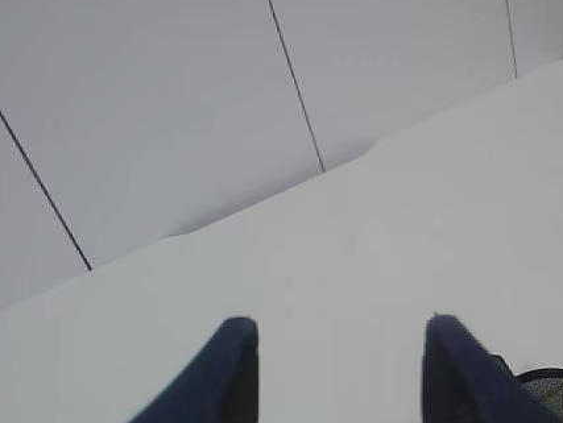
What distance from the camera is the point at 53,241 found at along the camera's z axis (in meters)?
0.993

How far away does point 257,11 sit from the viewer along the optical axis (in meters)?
0.944

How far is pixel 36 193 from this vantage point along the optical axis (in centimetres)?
95.6

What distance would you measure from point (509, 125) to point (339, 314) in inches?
18.33

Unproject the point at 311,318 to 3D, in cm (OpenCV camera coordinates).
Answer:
(3.6, 12.5, 76.5)

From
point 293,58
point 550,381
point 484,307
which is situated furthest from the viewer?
point 293,58

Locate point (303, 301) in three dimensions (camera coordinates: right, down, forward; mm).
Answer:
(28, 110, 799)

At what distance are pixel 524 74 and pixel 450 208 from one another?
1.415 feet

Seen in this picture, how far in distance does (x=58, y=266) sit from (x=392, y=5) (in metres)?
0.652

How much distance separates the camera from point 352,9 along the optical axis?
990 millimetres

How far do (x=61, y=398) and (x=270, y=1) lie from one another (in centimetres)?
59.8

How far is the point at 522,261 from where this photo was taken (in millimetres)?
728

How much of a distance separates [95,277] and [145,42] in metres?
0.362

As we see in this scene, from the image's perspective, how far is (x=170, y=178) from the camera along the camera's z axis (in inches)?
39.86

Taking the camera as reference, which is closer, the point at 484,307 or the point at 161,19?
the point at 484,307

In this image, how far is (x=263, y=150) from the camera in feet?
3.421

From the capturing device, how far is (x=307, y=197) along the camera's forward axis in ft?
3.353

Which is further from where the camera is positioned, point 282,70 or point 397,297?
point 282,70

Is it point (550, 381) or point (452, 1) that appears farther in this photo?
point (452, 1)

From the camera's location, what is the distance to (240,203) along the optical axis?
1071mm

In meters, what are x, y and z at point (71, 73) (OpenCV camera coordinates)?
(-0.283, -0.188, 0.903)

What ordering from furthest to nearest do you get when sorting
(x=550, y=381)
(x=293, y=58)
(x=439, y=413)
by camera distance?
(x=293, y=58) > (x=550, y=381) > (x=439, y=413)

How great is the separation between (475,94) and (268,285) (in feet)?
1.811
